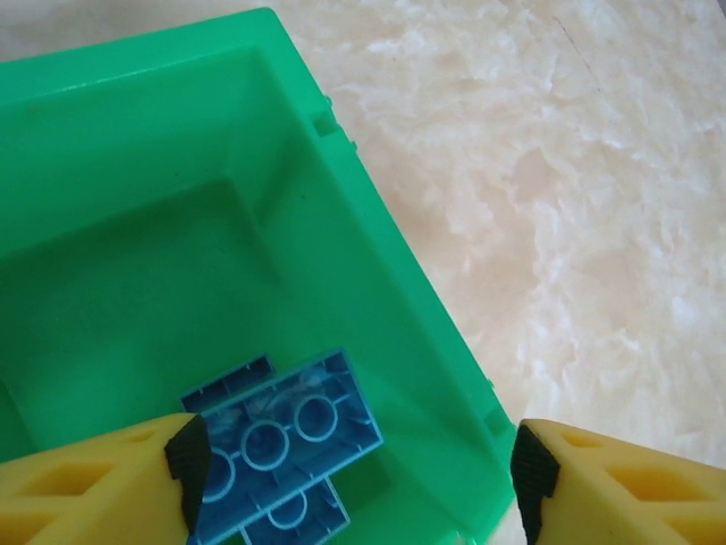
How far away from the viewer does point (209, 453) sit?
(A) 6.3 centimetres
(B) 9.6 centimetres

B

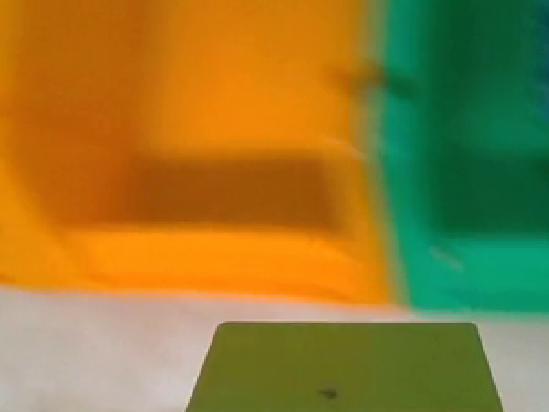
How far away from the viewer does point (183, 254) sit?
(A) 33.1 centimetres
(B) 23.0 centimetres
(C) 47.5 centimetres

B

